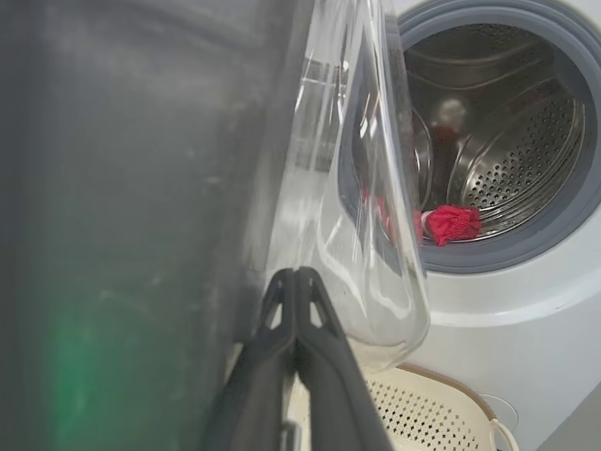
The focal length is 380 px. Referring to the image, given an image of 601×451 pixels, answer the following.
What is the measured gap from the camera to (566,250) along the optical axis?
0.458 metres

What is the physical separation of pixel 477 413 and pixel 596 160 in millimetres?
376

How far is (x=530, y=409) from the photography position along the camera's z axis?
55.4 centimetres

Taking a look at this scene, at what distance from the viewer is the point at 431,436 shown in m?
0.597

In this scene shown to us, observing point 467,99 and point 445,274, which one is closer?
point 445,274

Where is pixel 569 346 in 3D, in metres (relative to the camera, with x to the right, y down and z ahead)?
(0.352, 0.159, 0.492)

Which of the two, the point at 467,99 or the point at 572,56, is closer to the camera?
the point at 572,56

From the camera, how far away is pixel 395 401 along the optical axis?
601mm

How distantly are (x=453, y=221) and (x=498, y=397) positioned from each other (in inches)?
10.78

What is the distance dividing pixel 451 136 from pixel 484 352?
16.04 inches

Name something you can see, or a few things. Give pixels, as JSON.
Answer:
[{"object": "door", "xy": [96, 218]}]

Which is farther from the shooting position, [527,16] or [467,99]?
[467,99]

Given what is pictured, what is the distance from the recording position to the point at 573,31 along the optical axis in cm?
35.5

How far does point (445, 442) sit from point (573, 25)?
0.582 m

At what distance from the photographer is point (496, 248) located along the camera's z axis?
0.489 metres

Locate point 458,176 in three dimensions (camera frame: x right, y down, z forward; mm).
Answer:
(310, -97, 742)

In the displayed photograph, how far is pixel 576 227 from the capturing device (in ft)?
1.446

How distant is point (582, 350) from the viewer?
1.604 feet
